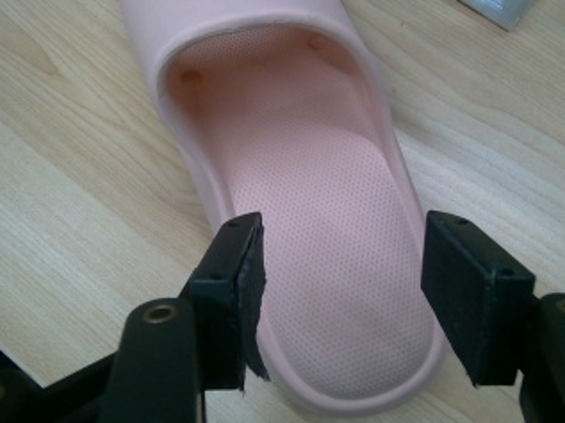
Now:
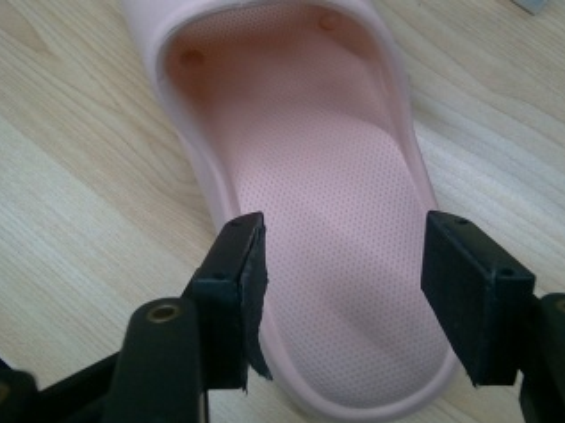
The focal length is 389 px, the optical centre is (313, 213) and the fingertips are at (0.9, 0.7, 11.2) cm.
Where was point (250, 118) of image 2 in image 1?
[245, 131]
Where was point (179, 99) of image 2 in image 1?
[179, 114]
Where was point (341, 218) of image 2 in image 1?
[330, 222]
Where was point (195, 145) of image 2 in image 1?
[193, 156]
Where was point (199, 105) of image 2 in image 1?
[198, 120]
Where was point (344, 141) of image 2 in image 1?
[332, 151]
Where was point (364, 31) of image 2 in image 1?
[346, 50]
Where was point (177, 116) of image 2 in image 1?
[176, 129]
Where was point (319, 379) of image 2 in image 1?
[314, 374]
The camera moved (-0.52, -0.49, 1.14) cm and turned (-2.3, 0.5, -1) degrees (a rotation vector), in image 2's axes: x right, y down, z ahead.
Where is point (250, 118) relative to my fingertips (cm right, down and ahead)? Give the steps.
Same point in image 1: (245, 131)
Lens distortion: small
With the camera's turn undone = (245, 131) rotated by (2.3, -0.5, 1) degrees = (242, 113)
Disparity in x = 242 - 250 = -8 px, too small to triangulate
Depth ~ 16.5 cm
Right of the camera = (x - centre x) * depth / focal length = (250 - 313) * 16.5 / 389 = -2.7 cm
Down from the camera = (y - centre y) * depth / focal length = (118 - 213) * 16.5 / 389 = -4.0 cm
From the fingertips = (right, down, depth) - fingertips = (-2.7, -4.0, 16.5) - (0.9, 0.7, 11.2) = (-3.6, -4.7, 5.3) cm
Would the fingertips close on that exact spot? no
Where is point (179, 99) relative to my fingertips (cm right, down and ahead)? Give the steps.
Same point in image 1: (179, 114)
Lens distortion: small
With the camera's turn undone = (179, 114) rotated by (2.3, -0.5, 1) degrees = (176, 94)
Disparity in y = 94 - 99 = -5 px, too small to triangulate
Depth ~ 12.8 cm
Right of the camera = (x - centre x) * depth / focal length = (179 - 313) * 12.8 / 389 = -4.4 cm
Down from the camera = (y - centre y) * depth / focal length = (99 - 213) * 12.8 / 389 = -3.8 cm
From the fingertips = (right, down, depth) - fingertips = (-4.4, -3.8, 12.8) - (0.9, 0.7, 11.2) = (-5.3, -4.5, 1.6) cm
Would the fingertips close on that exact spot? no
